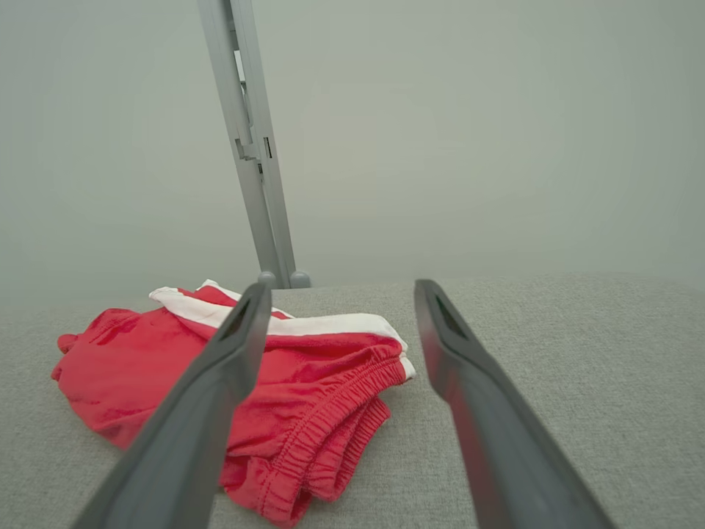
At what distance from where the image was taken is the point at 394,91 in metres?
0.561

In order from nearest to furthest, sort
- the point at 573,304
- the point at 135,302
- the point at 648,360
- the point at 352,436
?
the point at 352,436 < the point at 648,360 < the point at 573,304 < the point at 135,302

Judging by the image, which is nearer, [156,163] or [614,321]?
[614,321]

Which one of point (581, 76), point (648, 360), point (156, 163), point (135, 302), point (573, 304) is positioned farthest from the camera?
point (156, 163)

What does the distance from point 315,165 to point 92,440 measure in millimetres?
495

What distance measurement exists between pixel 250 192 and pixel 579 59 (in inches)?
21.79

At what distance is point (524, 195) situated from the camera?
62.7 cm

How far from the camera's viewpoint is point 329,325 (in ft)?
0.837

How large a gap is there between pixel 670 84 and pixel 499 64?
25.4 cm

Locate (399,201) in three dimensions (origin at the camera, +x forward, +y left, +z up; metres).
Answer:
(0.641, -0.083, 0.110)

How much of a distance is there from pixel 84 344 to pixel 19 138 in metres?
0.593

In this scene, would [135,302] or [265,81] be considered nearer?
[135,302]

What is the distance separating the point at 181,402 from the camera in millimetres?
69

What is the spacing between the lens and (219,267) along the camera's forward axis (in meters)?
0.728

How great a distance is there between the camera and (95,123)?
606mm

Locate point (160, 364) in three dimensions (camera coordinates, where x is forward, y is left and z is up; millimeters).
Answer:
(258, 140, -74)

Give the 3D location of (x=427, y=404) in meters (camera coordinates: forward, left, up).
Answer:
(0.250, -0.051, -0.095)

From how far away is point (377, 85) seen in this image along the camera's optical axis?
559 millimetres

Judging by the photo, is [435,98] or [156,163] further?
[156,163]

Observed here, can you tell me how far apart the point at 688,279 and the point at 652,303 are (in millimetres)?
481

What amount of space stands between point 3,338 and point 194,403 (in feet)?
1.504

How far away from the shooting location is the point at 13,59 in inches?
22.01

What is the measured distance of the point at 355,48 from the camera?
21.16 inches
